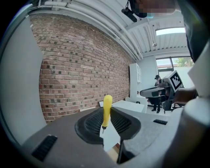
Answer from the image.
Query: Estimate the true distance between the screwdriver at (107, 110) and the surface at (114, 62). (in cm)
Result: Around 118.2 centimeters.
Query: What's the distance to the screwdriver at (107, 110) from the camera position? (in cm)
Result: Around 10.2 centimeters.
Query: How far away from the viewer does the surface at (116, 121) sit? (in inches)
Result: Around 3.2 inches.
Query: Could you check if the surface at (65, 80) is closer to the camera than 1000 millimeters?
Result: Yes.
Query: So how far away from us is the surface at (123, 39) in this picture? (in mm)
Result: Around 1135 millimeters.
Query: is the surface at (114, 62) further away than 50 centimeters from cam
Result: Yes.
